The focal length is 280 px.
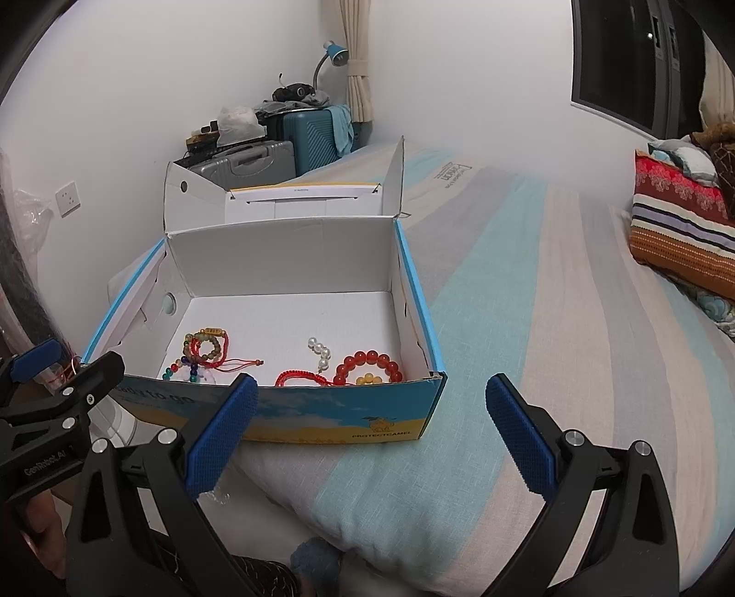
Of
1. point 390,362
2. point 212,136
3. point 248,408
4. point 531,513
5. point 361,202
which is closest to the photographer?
point 248,408

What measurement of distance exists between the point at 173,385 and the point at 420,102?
1.425m

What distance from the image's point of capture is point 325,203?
555 mm

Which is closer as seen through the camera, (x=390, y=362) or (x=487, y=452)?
(x=487, y=452)

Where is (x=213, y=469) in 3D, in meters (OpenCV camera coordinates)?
(-0.048, 0.051, 0.063)

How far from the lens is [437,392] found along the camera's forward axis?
0.622 ft

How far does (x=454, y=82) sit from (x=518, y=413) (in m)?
1.392

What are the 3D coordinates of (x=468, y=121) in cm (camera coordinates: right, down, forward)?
(42.3, -80.9, 105.5)

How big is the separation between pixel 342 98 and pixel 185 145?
78.8 cm

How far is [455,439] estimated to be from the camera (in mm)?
249

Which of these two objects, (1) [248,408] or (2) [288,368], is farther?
(2) [288,368]

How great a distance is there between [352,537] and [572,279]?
58.6cm

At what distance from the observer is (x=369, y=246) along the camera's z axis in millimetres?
367

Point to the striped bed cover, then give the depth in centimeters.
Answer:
(528, 299), 42.4 centimeters

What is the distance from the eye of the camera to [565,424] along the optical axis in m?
0.245

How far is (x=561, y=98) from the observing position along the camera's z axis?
77.7 centimetres

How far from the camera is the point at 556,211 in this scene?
2.612 ft

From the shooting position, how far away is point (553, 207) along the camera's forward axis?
0.819 metres
